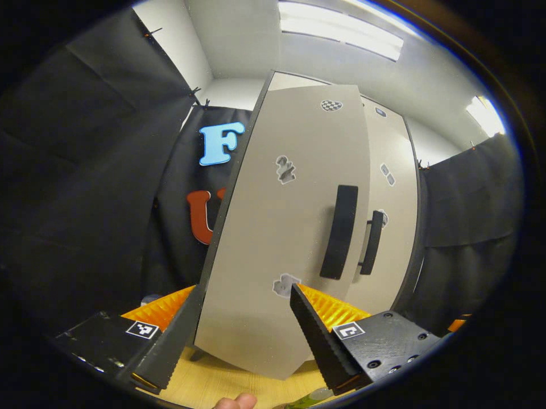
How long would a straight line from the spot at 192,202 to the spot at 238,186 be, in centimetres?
58.9 centimetres or so.
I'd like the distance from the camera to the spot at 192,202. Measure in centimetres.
Estimated at 83.0 centimetres.
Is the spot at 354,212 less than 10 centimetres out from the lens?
No.
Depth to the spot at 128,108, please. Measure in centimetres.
That's 45.4 centimetres.
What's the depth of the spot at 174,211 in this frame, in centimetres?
It's about 80.1 centimetres away.
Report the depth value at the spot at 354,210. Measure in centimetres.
Close to 25.3 centimetres.
